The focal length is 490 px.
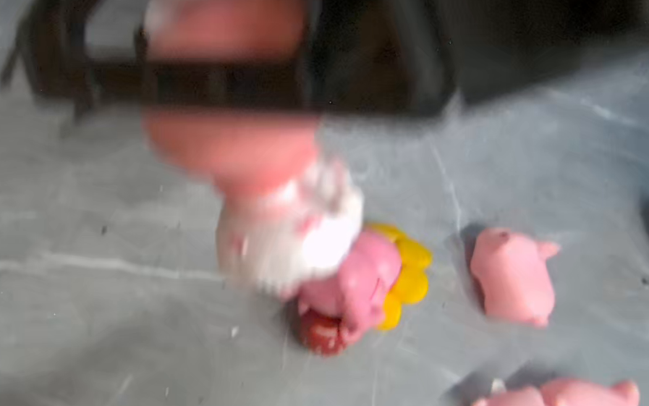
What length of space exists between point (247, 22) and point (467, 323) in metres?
0.209

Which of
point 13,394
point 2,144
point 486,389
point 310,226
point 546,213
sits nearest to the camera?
point 310,226

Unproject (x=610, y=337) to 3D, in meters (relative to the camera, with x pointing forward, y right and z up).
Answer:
(0.289, 0.146, -0.066)

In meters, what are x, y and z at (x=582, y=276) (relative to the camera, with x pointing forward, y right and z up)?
(0.300, 0.138, -0.037)

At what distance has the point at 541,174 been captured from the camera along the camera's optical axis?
0.323 meters

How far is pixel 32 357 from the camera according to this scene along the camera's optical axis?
0.171 meters

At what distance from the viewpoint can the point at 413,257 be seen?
0.731 ft

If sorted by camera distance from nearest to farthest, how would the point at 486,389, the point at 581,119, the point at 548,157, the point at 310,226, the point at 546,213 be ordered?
the point at 310,226, the point at 486,389, the point at 546,213, the point at 548,157, the point at 581,119

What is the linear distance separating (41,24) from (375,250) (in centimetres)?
15.7

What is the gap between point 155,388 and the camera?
0.186m

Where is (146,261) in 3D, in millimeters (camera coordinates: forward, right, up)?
(204, -79, -24)

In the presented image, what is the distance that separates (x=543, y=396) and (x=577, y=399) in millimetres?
13

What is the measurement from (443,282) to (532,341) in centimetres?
5.3

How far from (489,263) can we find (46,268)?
0.679ft

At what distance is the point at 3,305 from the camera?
174mm

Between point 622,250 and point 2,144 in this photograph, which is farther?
point 622,250

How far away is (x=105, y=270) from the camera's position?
0.195 meters

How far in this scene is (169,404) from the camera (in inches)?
7.32

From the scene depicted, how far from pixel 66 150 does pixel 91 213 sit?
3.2cm

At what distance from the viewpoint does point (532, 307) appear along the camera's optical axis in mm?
250

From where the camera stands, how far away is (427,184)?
0.285 meters

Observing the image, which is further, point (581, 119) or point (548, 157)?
point (581, 119)

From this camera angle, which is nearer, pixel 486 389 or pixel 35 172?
pixel 35 172
